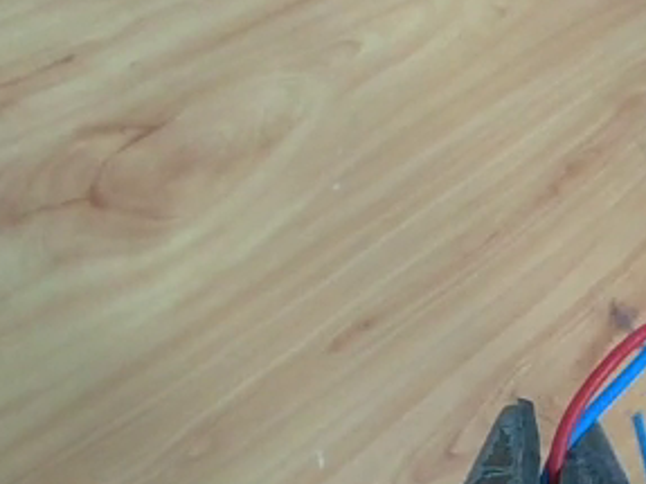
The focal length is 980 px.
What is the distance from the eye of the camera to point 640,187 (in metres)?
0.502

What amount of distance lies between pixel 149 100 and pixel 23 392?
13.7 centimetres

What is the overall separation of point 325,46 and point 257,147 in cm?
6.7

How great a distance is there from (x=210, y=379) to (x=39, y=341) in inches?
2.51

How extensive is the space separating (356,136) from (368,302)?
8.3cm

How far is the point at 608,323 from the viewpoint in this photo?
464mm

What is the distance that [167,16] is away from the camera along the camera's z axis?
1.549 feet

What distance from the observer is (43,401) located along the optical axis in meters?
0.393

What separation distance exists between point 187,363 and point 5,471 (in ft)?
0.246

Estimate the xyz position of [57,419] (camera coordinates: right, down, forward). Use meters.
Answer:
(-0.096, 0.067, 0.391)

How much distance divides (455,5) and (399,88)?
0.214ft

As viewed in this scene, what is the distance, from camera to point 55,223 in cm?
42.2

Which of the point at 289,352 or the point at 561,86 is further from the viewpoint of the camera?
the point at 561,86

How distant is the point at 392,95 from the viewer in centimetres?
48.5

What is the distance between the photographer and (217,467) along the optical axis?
39.6 centimetres

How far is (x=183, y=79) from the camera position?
0.461m

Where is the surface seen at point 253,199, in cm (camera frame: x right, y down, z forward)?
(-2.8, -1.8, 44.7)

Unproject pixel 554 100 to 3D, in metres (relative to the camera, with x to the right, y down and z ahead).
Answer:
(0.123, -0.076, 0.510)

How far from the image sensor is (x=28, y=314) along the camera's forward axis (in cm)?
40.5
